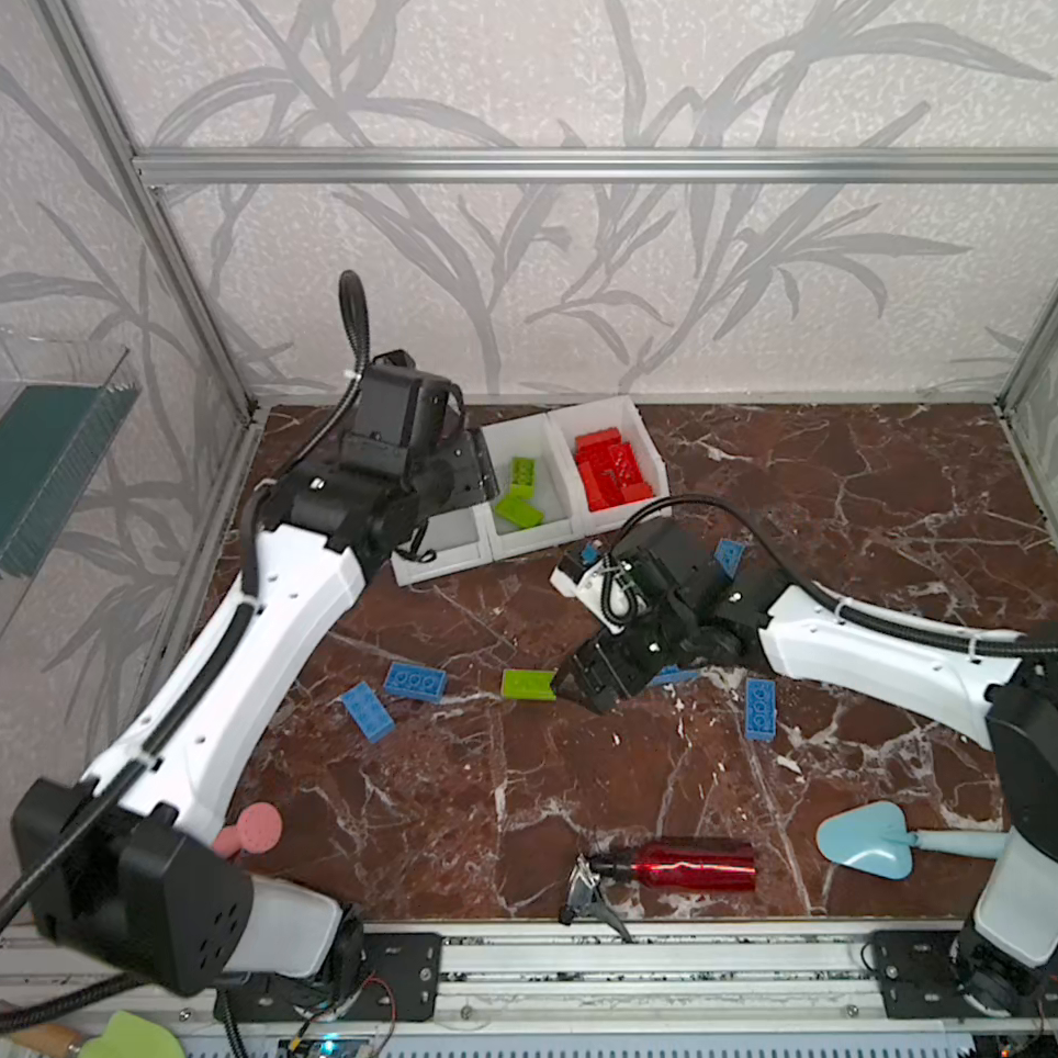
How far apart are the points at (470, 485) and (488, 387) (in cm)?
57.5
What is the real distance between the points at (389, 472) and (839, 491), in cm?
73.1
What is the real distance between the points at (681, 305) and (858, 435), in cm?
32.7
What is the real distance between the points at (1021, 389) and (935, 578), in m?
0.391
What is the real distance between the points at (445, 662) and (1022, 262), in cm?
92.4
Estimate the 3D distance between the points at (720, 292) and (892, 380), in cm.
33.1
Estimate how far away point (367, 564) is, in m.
0.537
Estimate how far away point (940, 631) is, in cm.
53.9
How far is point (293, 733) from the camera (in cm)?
90.6
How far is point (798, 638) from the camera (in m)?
0.591
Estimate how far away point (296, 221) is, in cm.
103.5
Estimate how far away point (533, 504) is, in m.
1.108
